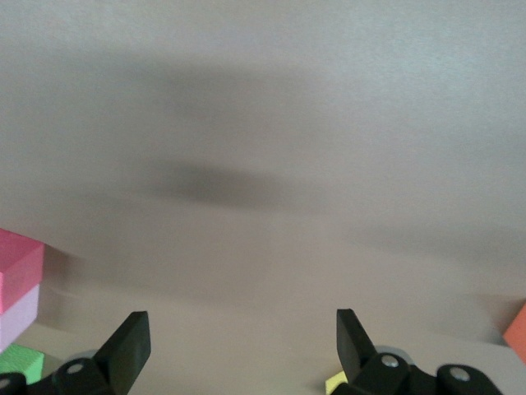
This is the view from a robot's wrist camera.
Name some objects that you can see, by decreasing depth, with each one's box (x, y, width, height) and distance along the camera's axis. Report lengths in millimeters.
1. green block: [0, 344, 44, 40]; 432 mm
2. pink block: [0, 285, 39, 67]; 385 mm
3. pink block: [0, 229, 44, 85]; 346 mm

